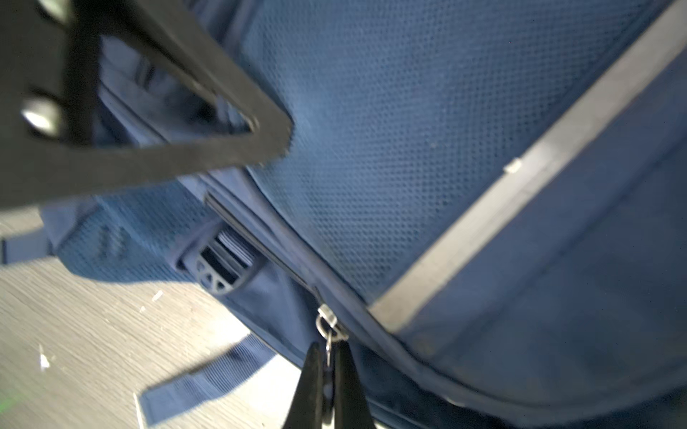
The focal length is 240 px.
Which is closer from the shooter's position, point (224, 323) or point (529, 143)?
point (529, 143)

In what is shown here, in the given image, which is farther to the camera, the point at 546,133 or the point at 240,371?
the point at 240,371

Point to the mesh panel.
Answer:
(390, 129)

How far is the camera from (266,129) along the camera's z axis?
0.077 metres

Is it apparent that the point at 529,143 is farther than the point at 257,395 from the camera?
No

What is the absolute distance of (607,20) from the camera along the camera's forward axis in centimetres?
6.4

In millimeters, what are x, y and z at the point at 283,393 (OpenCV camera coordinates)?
(-32, 116, 168)

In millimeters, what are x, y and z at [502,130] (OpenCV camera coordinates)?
(50, -23, 69)

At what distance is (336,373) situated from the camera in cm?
7.6

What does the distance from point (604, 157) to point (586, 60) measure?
25 mm

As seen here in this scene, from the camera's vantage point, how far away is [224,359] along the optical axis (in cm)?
17.6

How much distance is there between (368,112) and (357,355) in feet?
0.283

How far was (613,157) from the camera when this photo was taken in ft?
0.215

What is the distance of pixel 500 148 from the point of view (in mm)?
69

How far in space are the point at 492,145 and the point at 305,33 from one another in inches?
2.64

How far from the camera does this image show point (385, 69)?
76mm

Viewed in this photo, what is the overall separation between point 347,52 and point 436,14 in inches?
1.11

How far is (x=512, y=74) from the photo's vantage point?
6.9 cm
